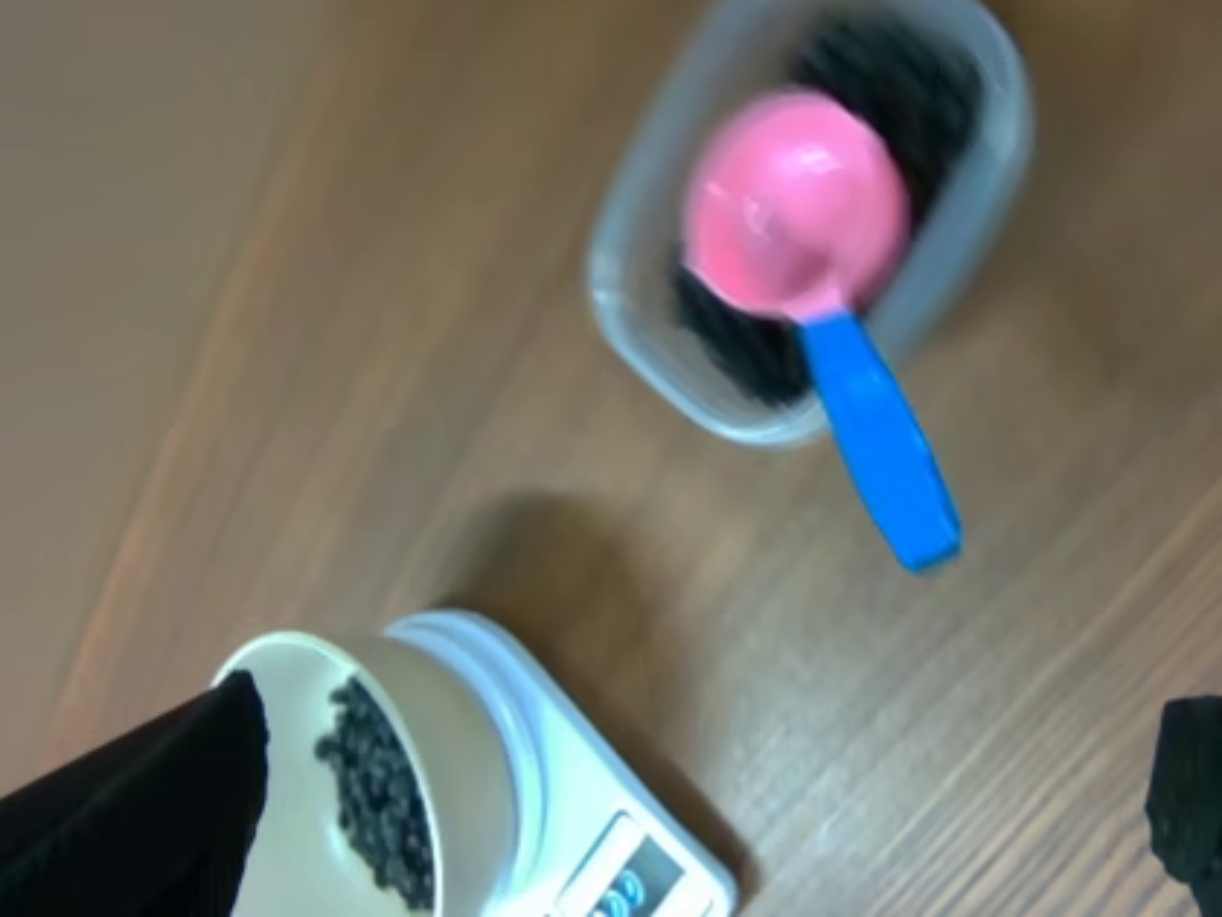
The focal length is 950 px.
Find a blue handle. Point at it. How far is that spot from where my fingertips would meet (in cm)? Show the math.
Where the fingertips would meet: pixel (721, 738), depth: about 9.5 cm
Blue handle: pixel (891, 464), depth: about 27.7 cm
Forward = object depth - fingertip depth = 27.7 - 9.5 = 18.2 cm
Right of the fingertips: about 4.9 cm
Down from the fingertips: about -1.3 cm
Total distance = sqrt(forward^2 + right^2 + down^2) = sqrt(18.2^2 + 4.9^2 + (-1.3)^2) = 18.9 cm
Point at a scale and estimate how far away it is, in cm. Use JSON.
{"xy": [606, 857], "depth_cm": 41.1}
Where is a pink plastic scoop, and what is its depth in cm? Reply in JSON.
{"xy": [795, 228], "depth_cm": 32.3}
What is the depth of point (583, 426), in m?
0.45
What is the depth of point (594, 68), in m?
0.44
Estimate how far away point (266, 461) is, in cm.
57.0
